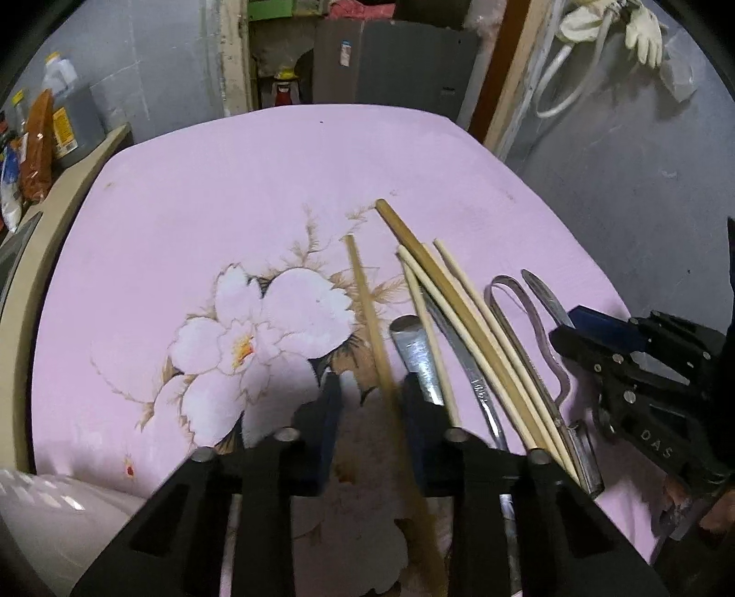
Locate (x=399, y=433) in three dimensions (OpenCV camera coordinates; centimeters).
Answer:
(1.4, 5.5, 11.7)

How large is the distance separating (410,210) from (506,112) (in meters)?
0.740

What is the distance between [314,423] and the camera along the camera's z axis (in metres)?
0.087

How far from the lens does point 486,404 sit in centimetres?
12.9

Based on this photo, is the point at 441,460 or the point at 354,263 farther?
the point at 354,263

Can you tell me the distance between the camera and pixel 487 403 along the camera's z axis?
12.9cm

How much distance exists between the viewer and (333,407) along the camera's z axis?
0.100 meters

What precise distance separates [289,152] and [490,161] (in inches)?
8.12

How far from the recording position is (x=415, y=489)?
0.104 meters

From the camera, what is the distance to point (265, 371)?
0.402 feet

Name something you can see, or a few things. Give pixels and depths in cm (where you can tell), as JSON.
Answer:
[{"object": "pink flowered cloth", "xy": [275, 192], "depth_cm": 18.3}, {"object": "peeler", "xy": [528, 318], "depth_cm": 15.5}, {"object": "white utensil holder", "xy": [41, 510]}]

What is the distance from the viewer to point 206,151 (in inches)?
8.10

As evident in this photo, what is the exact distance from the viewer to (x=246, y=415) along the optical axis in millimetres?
111

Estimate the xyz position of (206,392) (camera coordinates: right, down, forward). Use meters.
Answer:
(-0.077, 0.039, 0.114)

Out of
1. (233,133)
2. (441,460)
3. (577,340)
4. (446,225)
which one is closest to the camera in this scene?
(441,460)

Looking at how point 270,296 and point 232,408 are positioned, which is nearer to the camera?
point 232,408

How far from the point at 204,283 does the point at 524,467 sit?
171 millimetres

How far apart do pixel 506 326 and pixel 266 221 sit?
6.33 inches
